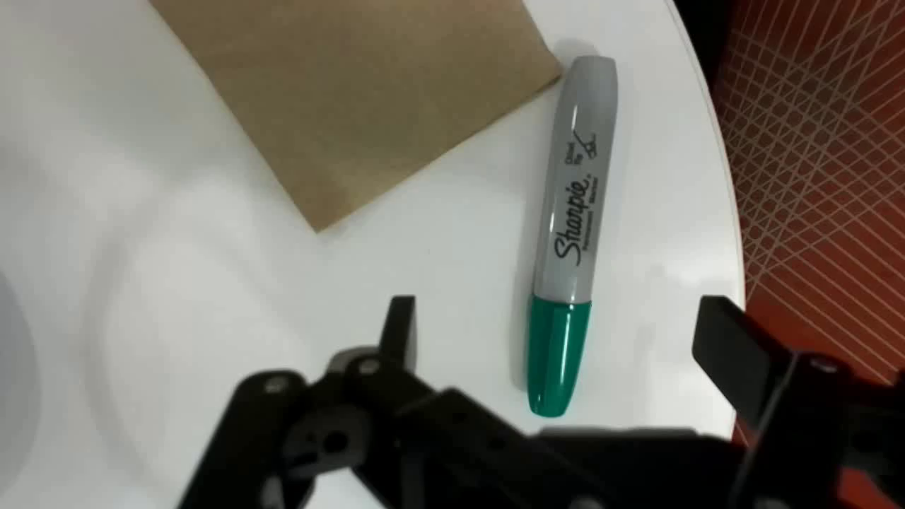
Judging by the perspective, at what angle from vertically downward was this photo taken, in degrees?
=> 17
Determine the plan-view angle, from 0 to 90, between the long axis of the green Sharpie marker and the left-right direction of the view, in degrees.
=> 86
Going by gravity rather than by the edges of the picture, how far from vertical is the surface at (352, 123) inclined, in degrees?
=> 90
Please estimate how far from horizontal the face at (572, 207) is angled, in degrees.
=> 9
